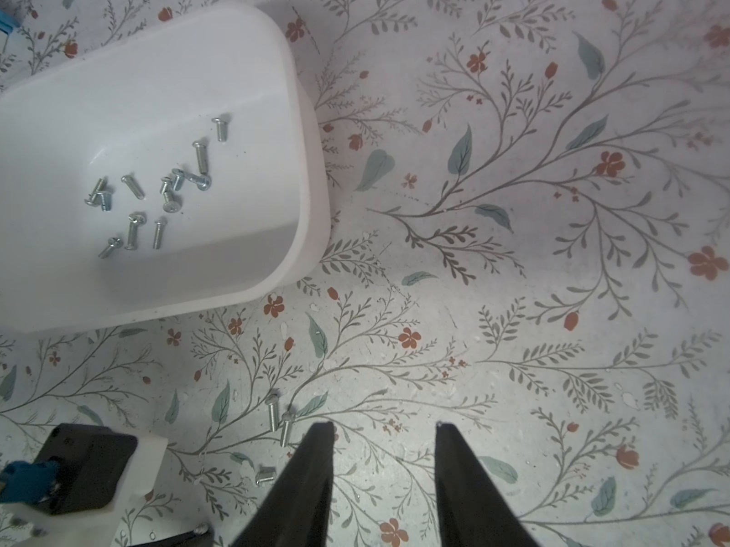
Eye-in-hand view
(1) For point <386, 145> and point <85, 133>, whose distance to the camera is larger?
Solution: Point <85, 133>.
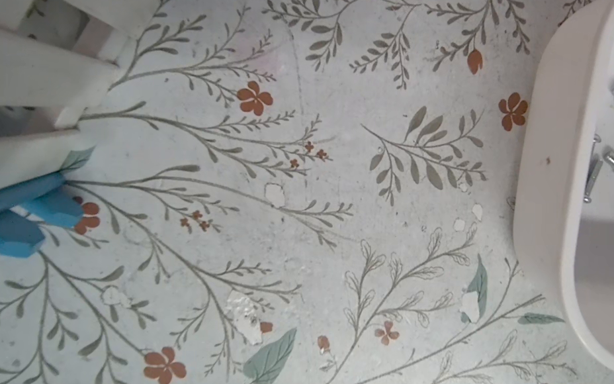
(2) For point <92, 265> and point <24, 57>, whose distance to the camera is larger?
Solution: Point <92, 265>.
